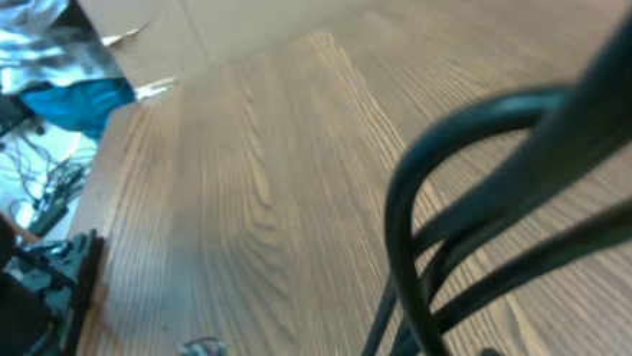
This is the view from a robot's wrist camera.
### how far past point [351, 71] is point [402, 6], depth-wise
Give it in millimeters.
142

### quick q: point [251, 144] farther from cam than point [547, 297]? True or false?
True.

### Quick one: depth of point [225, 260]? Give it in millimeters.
467

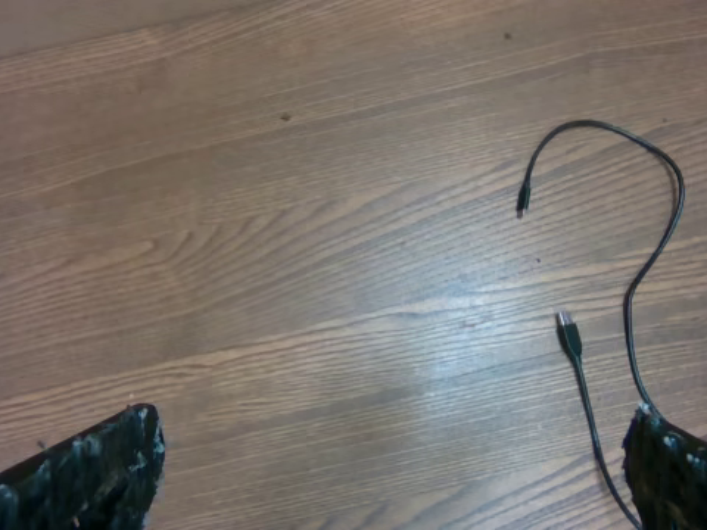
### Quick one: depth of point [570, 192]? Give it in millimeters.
455

